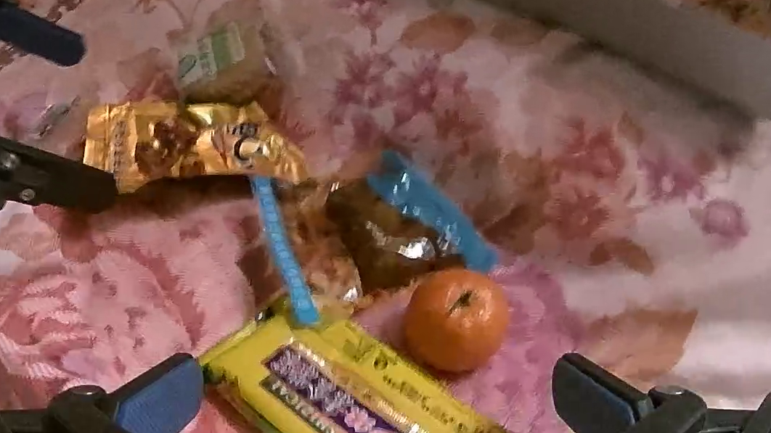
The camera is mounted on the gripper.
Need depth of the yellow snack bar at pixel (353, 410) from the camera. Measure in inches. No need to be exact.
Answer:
6 inches.
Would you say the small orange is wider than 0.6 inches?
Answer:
Yes.
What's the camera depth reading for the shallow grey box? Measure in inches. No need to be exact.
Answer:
8 inches.
